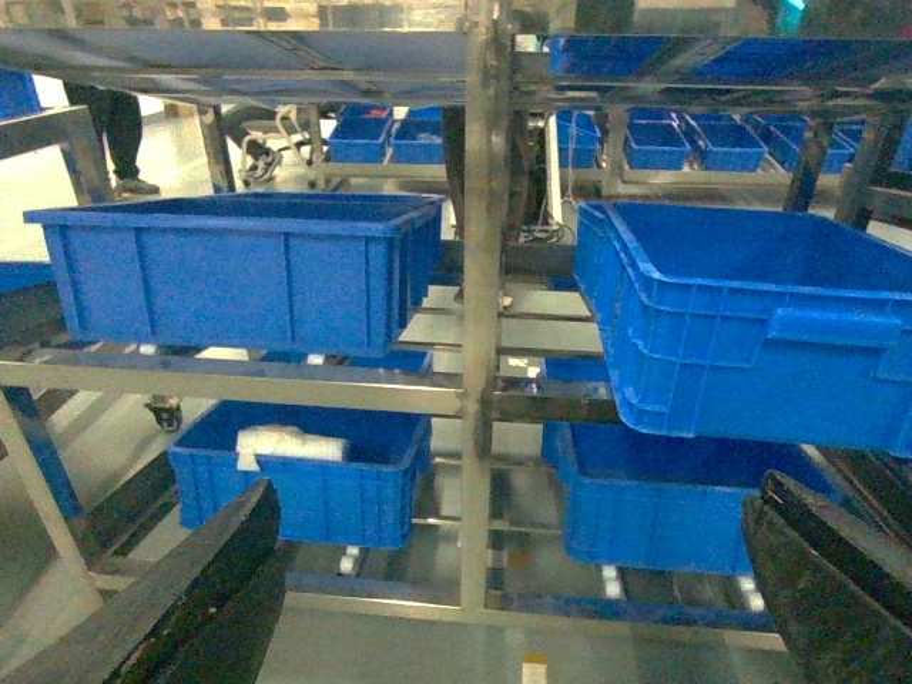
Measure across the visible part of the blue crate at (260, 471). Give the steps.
Actual size ≈ 40.7 cm
Edges: (173, 465), (415, 482)
Apparent size = √((415 - 173)² + (482 - 465)²) = 243 px
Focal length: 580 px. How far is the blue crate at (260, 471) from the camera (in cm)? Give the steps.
Depth = focal length × actual size / apparent size = 580 × 40.7 / 243 = 97.1 cm
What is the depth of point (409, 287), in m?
0.839
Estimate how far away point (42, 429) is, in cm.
84.5
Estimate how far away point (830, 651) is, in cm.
8.3
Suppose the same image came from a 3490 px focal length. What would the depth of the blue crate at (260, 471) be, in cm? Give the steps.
Depth = focal length × actual size / apparent size = 3490 × 40.7 / 243 = 584.5 cm
